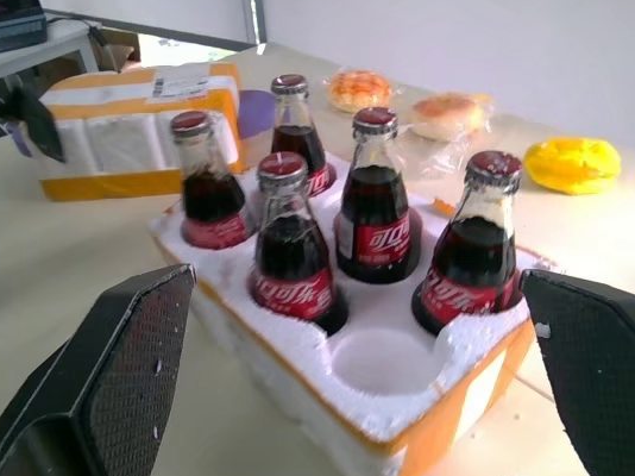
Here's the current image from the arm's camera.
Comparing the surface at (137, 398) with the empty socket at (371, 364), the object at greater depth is the empty socket at (371, 364).
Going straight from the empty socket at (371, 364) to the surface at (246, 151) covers 42.2 centimeters.
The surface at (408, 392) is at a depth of 23.7 centimeters.
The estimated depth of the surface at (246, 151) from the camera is 62.8 centimeters.
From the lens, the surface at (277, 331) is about 26.9 centimeters away.
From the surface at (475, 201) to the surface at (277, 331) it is 13.0 centimeters.
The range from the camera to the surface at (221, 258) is 32.6 centimeters.
